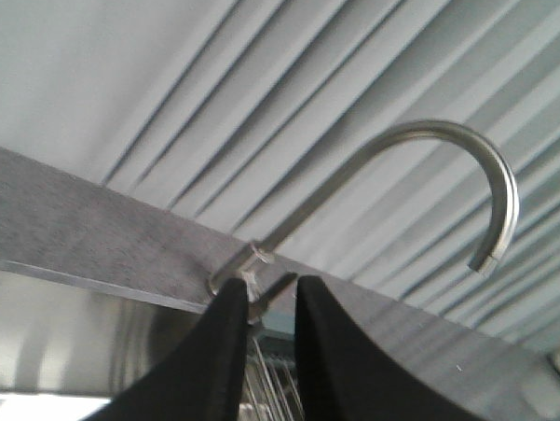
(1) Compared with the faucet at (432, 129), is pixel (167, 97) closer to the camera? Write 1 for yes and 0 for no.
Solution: 0
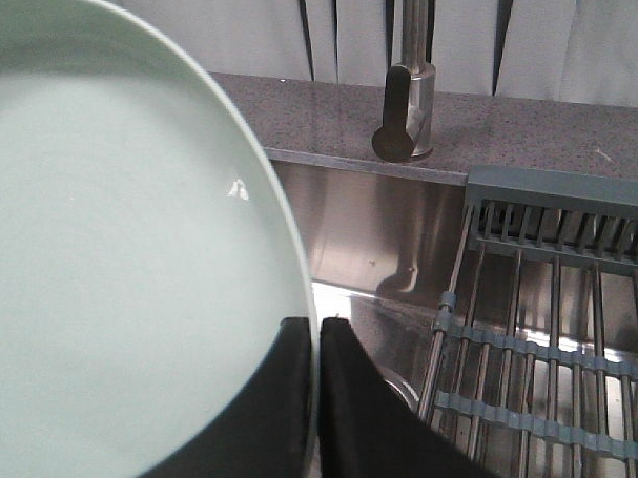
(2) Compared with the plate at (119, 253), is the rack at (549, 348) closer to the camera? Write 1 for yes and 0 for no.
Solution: 0
